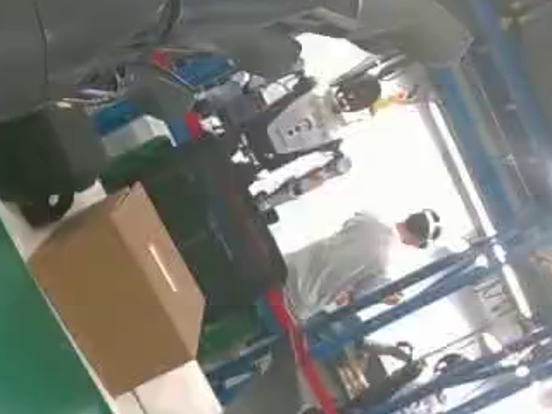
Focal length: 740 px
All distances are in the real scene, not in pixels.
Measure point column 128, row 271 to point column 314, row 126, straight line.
~234.6 centimeters
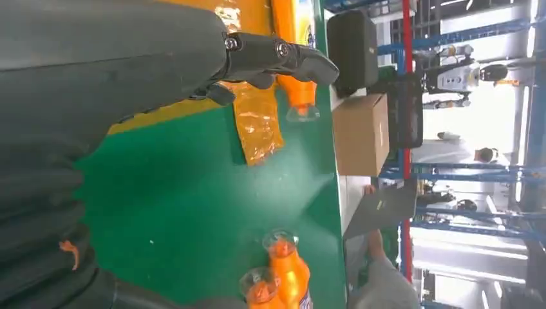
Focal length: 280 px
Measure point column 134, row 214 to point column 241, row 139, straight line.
~18.4 centimeters
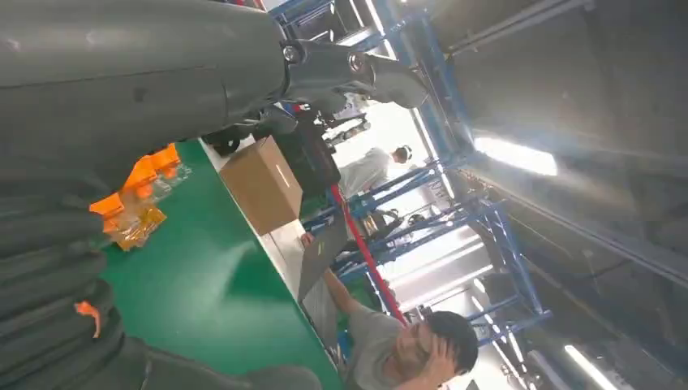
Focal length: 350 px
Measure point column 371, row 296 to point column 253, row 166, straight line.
~219.1 centimeters
